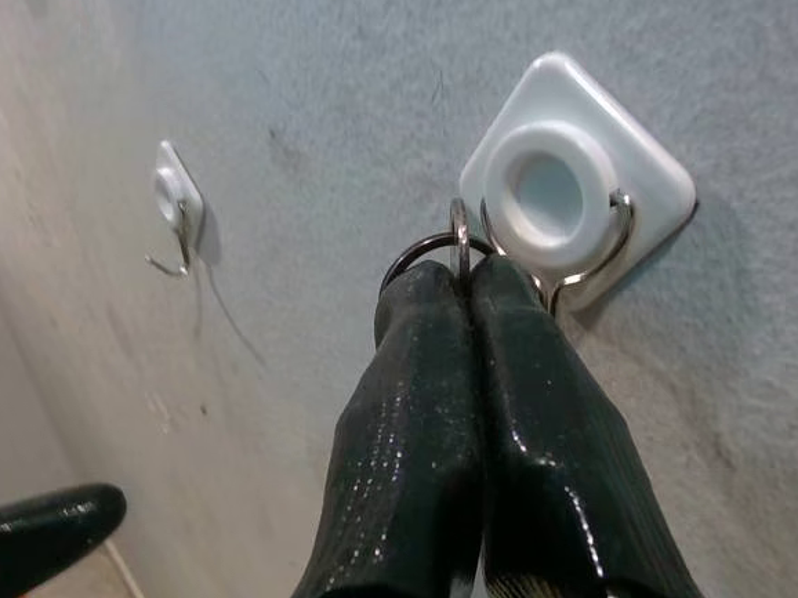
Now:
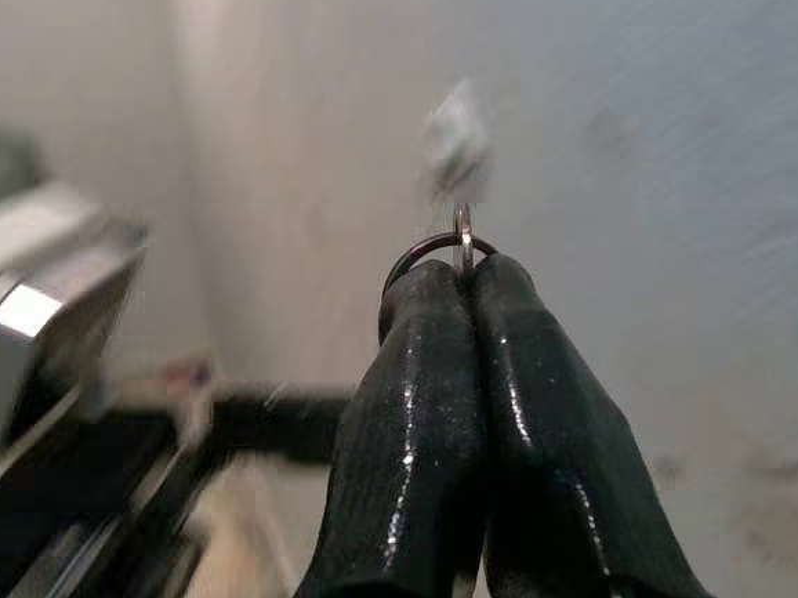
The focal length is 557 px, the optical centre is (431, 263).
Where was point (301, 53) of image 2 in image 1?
[47, 154]
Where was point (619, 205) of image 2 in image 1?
[312, 220]
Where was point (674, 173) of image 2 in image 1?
[336, 172]
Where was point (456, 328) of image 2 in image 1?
on the gripper
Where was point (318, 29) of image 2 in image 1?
[51, 125]
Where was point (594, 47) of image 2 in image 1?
[241, 67]
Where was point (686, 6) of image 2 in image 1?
[287, 2]
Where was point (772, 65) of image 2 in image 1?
[361, 38]
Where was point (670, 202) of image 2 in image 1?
[344, 202]
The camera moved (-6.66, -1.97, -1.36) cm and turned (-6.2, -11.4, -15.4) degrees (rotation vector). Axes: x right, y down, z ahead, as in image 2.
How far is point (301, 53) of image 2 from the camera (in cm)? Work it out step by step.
Same point in image 1: (47, 154)
Lens distortion: small
Corrected for the turn = (47, 154) rotated by (6.2, 11.4, 15.4) degrees = (227, 26)
Disparity in x = 227 - 301 = -74 px
Pixels from centre = 227 - 431 = -204 px
Depth = (focal length * move right - pixels from centre * move ahead) / disparity = (557 * (-6.66) - (-204) * (-1.36)) / (-74) = (-3709.62 - 277.44) / (-74) = -3987.06 / (-74) = 53.9 cm
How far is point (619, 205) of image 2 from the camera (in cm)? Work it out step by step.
Same point in image 1: (312, 220)
Lens distortion: small
Corrected for the turn = (312, 220) rotated by (6.2, 11.4, 15.4) degrees = (446, 145)
Disparity in x = 446 - 619 = -173 px
Pixels from centre = 446 - 431 = 15 px
Depth = (focal length * move right - pixels from centre * move ahead) / disparity = (557 * (-6.66) - 15 * (-1.36)) / (-173) = (-3709.62 - (-20.4)) / (-173) = -3689.22 / (-173) = 21.3 cm
